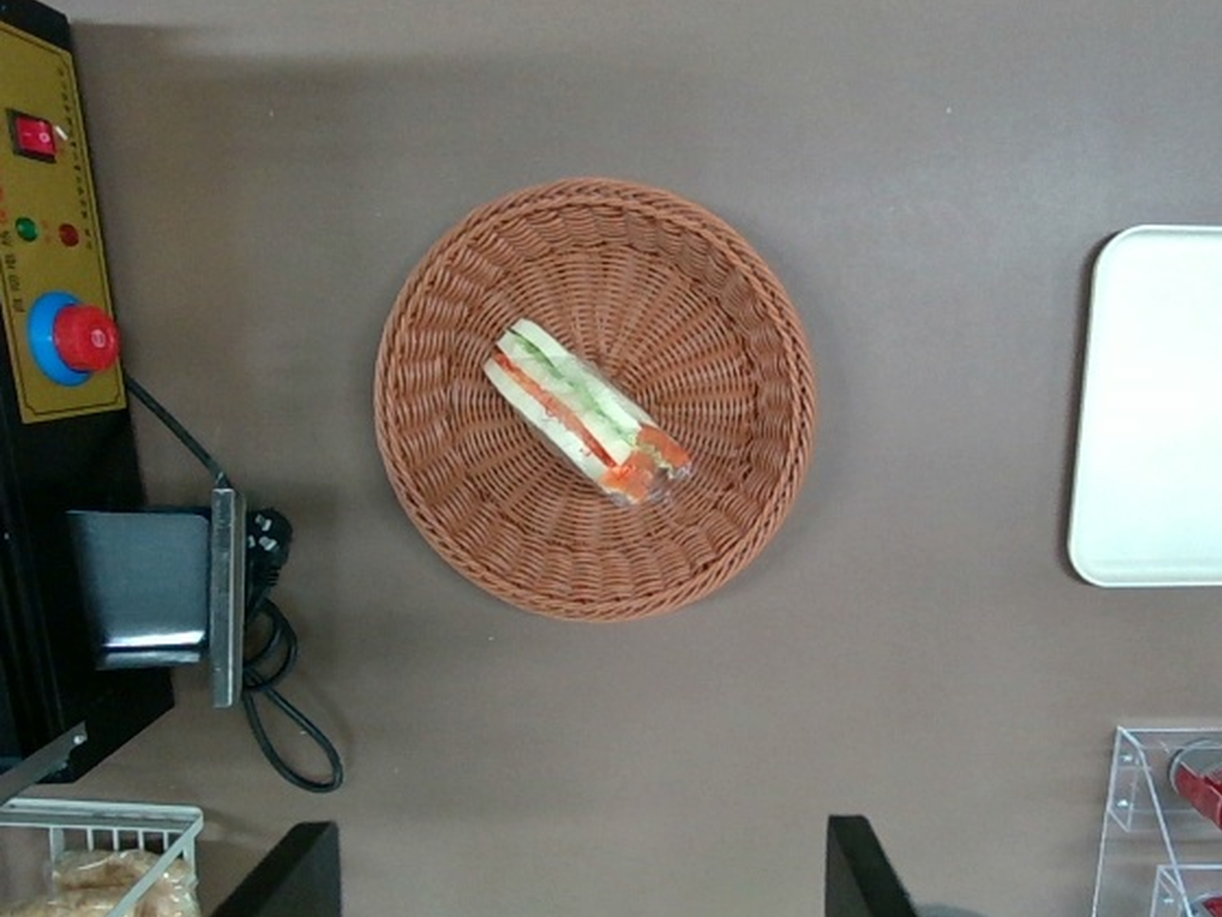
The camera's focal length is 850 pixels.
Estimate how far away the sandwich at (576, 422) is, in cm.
51.4
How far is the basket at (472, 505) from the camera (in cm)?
55.9
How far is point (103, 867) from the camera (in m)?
0.644
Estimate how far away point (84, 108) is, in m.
0.567
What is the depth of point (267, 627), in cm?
64.0
